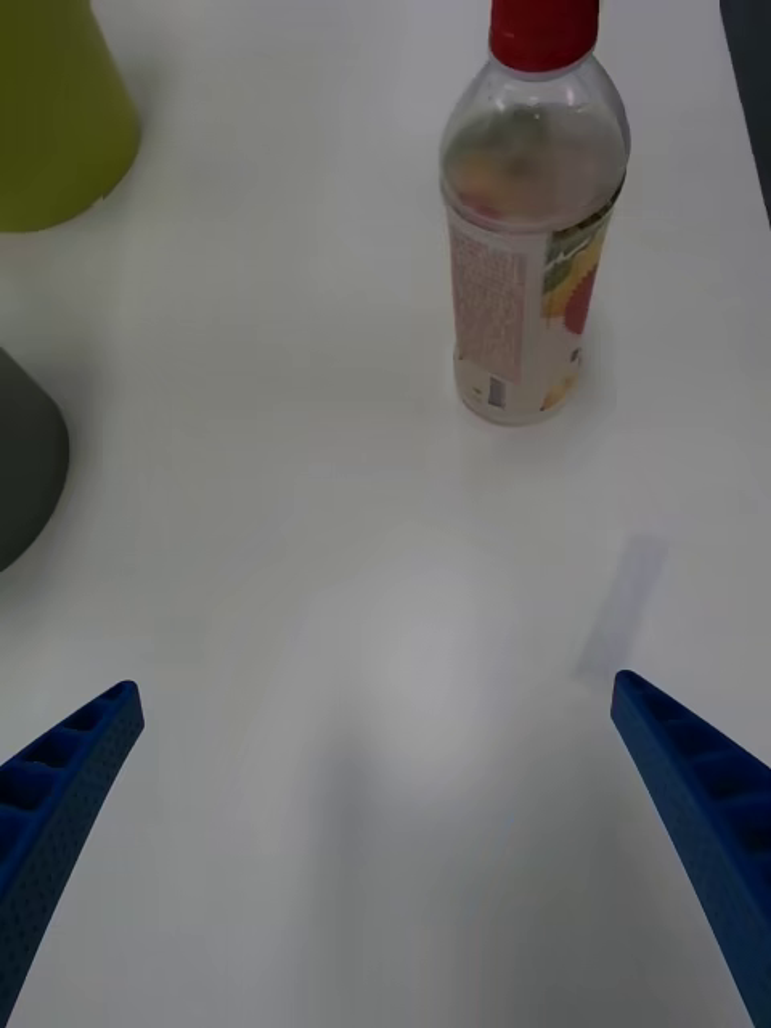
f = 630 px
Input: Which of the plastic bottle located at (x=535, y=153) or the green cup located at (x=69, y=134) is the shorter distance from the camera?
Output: the plastic bottle
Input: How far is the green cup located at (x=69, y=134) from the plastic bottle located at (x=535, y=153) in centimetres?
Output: approx. 36.8 centimetres
